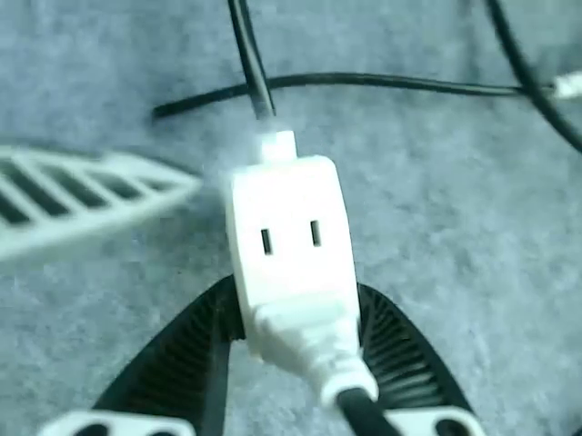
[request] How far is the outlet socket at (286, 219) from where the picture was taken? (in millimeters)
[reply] About 98 mm.
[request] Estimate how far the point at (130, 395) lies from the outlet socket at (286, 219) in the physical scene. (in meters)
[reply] approx 0.048 m
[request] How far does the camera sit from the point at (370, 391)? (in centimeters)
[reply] Looks like 7.7 cm.
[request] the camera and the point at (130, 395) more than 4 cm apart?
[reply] yes
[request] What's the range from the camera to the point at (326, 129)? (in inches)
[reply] Roughly 5.5 in.
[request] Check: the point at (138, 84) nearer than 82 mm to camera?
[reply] no
